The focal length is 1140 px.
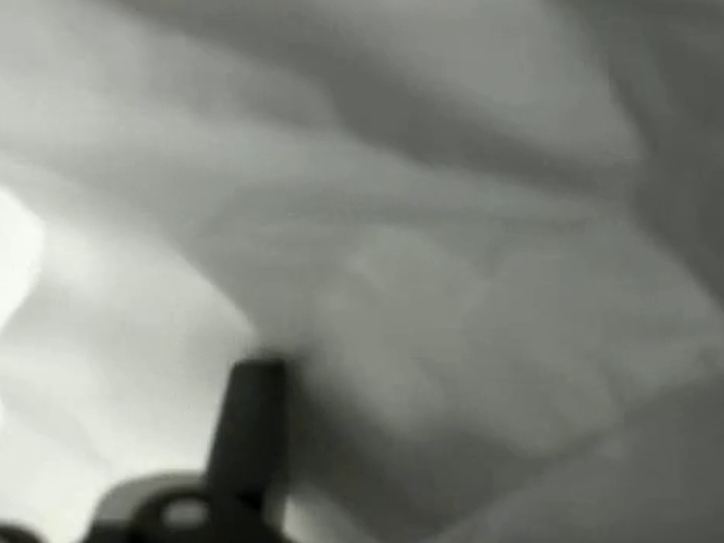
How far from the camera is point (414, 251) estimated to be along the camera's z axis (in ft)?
0.49

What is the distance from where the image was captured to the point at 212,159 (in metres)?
0.15

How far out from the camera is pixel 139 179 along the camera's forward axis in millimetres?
155

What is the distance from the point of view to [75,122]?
153 millimetres

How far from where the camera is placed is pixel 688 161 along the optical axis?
0.462 feet

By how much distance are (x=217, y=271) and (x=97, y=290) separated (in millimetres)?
19

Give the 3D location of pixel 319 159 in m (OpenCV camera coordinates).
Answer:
(-0.005, -0.014, 0.146)

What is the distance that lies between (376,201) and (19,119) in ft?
0.16

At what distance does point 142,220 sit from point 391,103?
3.9 cm

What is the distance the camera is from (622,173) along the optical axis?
141 millimetres

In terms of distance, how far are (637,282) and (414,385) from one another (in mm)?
33

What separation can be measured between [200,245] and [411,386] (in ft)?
0.11

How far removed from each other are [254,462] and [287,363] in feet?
0.10

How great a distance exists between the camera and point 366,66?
147mm

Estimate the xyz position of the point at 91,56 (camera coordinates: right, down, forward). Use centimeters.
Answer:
(-3.5, -2.8, 14.9)

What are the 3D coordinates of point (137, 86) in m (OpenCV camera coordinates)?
(-0.029, -0.024, 0.148)

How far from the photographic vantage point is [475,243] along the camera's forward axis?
0.482 ft

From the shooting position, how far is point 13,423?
6.84 inches
